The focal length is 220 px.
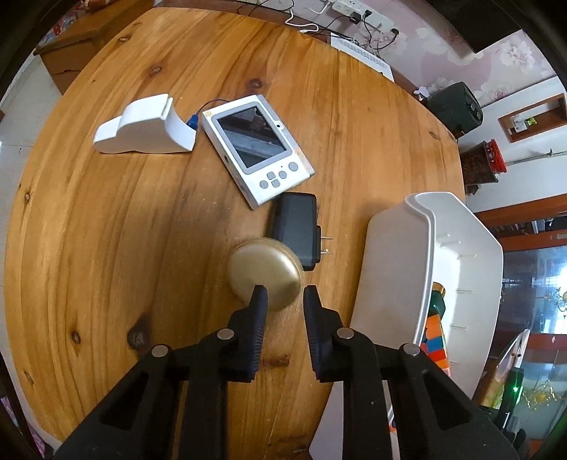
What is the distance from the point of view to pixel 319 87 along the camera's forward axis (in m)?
0.213

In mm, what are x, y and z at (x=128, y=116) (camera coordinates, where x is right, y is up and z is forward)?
(-101, 78, 98)

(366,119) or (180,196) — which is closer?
(180,196)

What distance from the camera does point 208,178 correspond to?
0.533 ft

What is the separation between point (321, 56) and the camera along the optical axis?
22.6cm

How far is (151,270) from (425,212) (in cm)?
20.5

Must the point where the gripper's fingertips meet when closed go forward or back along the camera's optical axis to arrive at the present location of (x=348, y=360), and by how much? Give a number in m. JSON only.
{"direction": "back", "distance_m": 0.063}

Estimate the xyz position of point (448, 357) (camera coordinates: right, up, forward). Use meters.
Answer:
(0.264, -0.194, 0.234)

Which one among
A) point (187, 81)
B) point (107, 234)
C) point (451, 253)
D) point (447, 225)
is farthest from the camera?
point (451, 253)

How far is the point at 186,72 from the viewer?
0.530ft

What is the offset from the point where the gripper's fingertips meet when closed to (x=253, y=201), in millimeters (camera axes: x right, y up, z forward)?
(-22, 60, 23)

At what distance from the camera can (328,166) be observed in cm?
20.2

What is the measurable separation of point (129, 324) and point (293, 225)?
152 millimetres

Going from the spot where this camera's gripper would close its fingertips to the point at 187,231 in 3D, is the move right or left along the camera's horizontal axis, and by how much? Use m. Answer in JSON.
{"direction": "left", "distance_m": 0.073}

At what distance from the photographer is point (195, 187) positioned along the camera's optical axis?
158mm

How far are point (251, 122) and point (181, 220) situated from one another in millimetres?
93

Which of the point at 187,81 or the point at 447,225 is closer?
the point at 187,81

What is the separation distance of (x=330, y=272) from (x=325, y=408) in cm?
14.5

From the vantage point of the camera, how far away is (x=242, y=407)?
0.149 metres

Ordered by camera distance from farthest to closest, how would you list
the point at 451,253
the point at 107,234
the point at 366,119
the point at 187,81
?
the point at 451,253, the point at 366,119, the point at 187,81, the point at 107,234

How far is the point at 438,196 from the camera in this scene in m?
0.149

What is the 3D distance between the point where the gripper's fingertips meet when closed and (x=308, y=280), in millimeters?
56

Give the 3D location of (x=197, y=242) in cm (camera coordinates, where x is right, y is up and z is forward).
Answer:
(-6.5, -0.4, 15.5)

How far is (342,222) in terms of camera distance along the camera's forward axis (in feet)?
0.658

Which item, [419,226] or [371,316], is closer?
[419,226]

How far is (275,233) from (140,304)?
0.119 metres

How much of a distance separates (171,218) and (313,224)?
10.8 cm
